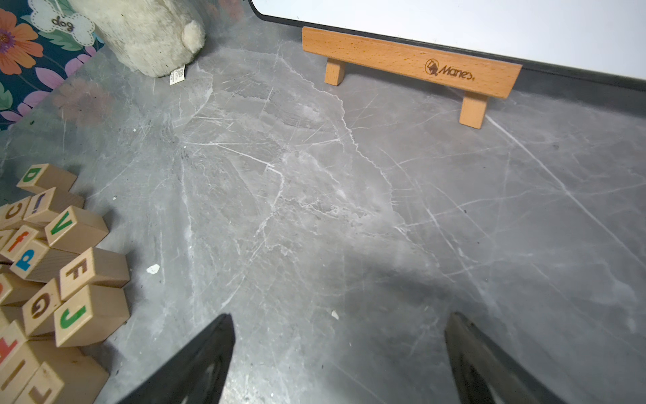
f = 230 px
how much sideways and how much vertical for the gripper to target the plush toy at (x=147, y=34)
Use m. Round it. Number only. Count right and up as positive.
=> -0.25, 0.13
If I want the fingers aimed exactly at the wooden easel rail at (x=408, y=60), how do I shift them without going forward (m)? Round it. Number only. Use signs: + is right and up.
=> 0.06, 0.10
How far ahead, along the approach direction, is the wooden easel rail at (x=408, y=60) from the gripper fingers (m)? Round it. Number only.
=> 0.15
How far back from the lens is the plush toy at (x=147, y=34) (m)? Round it. Number only.
=> 0.30
